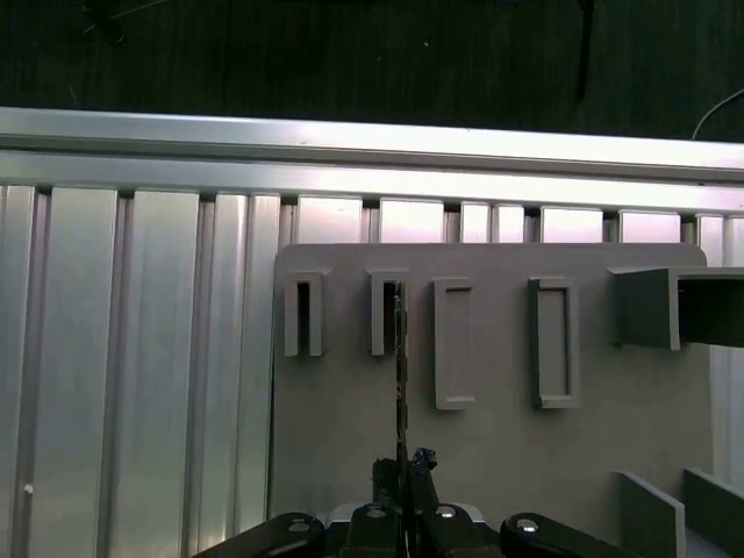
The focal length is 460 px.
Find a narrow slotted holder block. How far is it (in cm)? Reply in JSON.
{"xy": [553, 297], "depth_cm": 20.9}
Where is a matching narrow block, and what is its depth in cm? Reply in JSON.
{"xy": [453, 313], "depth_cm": 20.7}
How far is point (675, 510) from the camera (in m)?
0.178
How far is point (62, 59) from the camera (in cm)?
103.1
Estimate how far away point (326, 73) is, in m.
1.045
